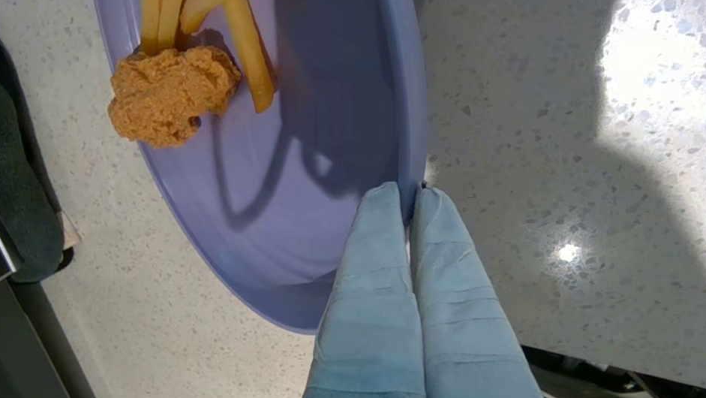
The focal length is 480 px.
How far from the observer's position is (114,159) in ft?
0.97

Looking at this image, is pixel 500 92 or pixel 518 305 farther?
pixel 518 305

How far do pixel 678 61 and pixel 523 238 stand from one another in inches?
3.65

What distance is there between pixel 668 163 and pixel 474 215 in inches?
3.17

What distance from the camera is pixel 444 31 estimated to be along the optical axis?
19.6cm

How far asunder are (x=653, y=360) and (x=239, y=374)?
0.870 ft

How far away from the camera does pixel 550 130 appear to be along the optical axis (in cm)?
20.0

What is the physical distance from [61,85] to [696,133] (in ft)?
1.04

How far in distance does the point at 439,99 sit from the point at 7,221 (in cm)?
28.2

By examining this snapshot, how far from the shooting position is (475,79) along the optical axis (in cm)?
20.1

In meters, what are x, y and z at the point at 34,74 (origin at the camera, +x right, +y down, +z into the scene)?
(-0.185, -0.072, 0.284)

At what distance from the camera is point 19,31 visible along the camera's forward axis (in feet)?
0.90

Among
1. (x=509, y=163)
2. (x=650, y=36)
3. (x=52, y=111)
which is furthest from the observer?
(x=52, y=111)

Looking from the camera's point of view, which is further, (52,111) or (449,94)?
(52,111)

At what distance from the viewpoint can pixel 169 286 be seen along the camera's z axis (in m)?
0.33

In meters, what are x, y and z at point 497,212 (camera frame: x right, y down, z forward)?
(0.067, 0.006, 0.224)

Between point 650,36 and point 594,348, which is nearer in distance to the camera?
point 650,36

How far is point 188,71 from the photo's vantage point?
0.19 meters

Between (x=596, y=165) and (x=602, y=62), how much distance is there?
0.136ft

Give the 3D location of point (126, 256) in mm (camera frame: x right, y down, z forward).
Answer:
(-158, 40, 335)

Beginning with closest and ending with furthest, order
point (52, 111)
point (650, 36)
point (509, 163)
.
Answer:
point (650, 36) → point (509, 163) → point (52, 111)

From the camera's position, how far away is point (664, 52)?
17.4 centimetres

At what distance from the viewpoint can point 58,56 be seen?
0.27 metres
